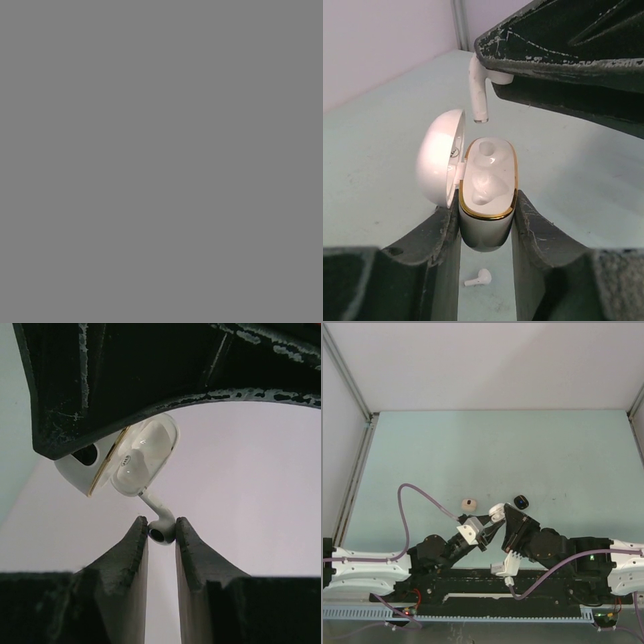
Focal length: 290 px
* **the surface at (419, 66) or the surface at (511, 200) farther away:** surface at (419, 66)
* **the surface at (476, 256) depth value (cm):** 35.8
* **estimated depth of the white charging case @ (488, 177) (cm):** 11.9
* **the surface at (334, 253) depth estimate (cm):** 3.5
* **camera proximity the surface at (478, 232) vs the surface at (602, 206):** surface at (478, 232)
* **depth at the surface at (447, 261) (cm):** 8.1
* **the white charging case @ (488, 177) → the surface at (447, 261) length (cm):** 4.5
